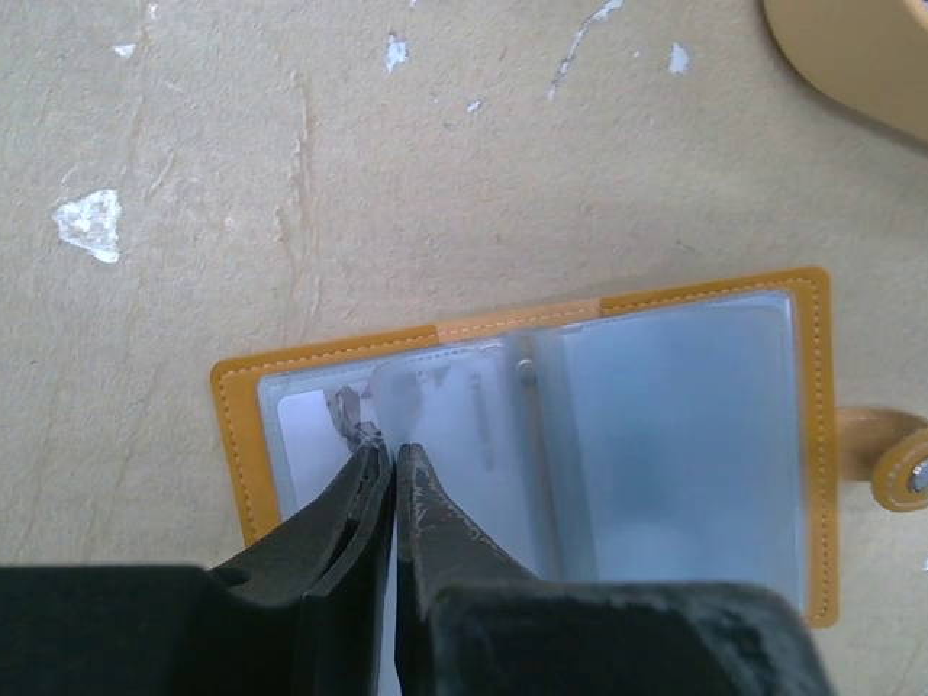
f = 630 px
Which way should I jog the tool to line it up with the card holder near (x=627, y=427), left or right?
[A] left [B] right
[B]

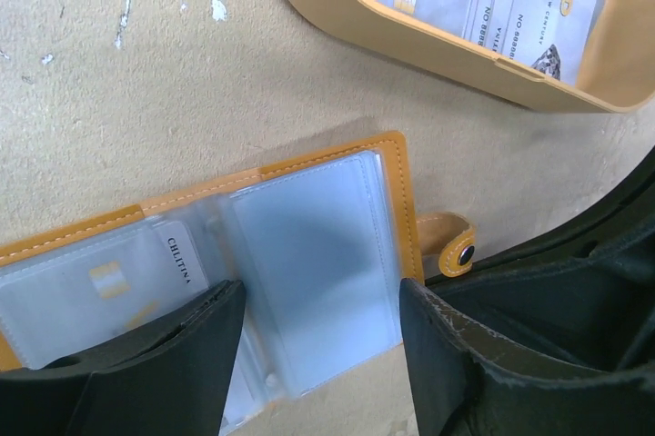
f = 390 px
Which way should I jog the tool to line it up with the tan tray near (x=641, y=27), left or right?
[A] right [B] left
[A]

